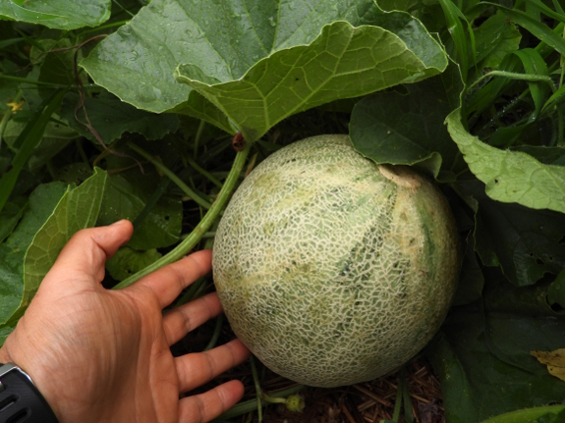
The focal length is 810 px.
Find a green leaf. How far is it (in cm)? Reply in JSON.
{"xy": [314, 75], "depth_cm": 47.8}
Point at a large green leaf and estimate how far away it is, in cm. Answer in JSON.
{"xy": [409, 124], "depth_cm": 51.2}
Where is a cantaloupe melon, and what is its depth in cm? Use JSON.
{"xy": [334, 263], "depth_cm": 48.0}
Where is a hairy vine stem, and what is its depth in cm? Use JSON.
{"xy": [198, 227], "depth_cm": 55.5}
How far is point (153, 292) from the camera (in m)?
0.553
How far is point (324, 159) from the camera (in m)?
0.510
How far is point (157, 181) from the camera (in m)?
0.626
